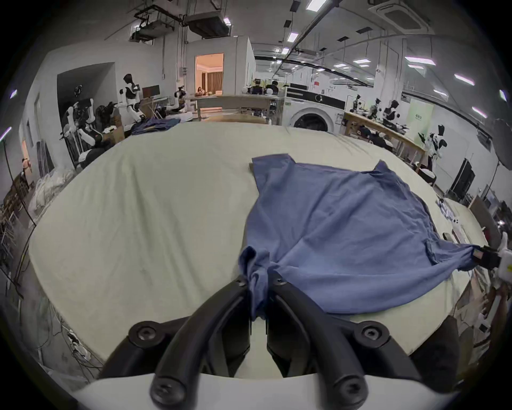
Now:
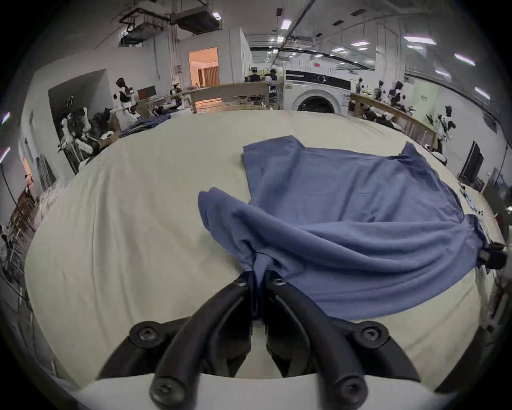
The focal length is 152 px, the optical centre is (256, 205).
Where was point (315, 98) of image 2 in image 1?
[311, 115]
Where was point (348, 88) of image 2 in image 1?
[342, 107]
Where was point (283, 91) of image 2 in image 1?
[283, 106]
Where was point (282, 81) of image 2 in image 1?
[282, 97]
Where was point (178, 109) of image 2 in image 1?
[180, 111]
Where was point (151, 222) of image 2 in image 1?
[188, 204]
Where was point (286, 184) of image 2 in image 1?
[281, 187]
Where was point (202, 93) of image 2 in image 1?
[208, 101]
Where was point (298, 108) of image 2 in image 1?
[295, 123]
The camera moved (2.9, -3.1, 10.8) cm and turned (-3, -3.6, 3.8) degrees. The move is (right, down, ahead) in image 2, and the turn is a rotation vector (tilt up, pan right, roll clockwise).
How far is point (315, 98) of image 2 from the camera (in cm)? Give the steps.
Match in image 1: (311, 115)
Lens distortion: too large to triangulate
Depth ≈ 99.7 cm
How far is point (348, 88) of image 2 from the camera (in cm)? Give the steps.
Match in image 1: (342, 107)
Lens distortion: too large to triangulate
Depth ≈ 86.6 cm
